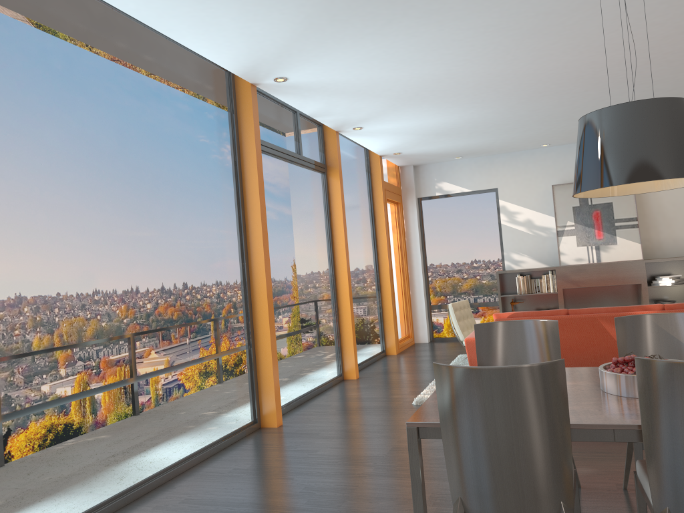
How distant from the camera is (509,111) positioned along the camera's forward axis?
7.29 metres

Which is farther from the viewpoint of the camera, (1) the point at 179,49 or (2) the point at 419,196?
(2) the point at 419,196

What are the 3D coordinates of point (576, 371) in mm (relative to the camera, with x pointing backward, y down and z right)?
(-3163, 639, 1250)

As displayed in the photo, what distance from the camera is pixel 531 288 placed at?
946 centimetres

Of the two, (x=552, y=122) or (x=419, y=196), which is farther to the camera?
(x=419, y=196)

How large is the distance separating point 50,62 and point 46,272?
1.25 m

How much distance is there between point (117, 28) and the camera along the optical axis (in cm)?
408

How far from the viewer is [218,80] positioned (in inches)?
209

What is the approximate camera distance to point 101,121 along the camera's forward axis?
12.6ft

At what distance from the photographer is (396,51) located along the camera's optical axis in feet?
16.2

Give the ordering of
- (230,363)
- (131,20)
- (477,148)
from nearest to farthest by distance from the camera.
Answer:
1. (131,20)
2. (230,363)
3. (477,148)

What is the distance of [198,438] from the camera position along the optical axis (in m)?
4.53

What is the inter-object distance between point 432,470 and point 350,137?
16.7ft

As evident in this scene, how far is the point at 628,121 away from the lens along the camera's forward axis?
2.46 meters

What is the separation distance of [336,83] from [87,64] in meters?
2.49

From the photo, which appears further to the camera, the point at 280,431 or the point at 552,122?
the point at 552,122

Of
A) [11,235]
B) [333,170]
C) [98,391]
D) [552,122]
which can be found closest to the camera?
[11,235]

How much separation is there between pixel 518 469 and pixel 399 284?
26.6ft

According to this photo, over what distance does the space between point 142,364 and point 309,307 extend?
2896 millimetres

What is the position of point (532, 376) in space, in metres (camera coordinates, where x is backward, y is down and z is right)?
(-2.05, 0.43, 0.66)

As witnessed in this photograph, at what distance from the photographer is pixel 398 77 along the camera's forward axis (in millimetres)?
5640

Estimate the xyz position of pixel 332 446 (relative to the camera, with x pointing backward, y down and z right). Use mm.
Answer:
(-4604, 1517, -70)

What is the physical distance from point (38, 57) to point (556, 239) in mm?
8355
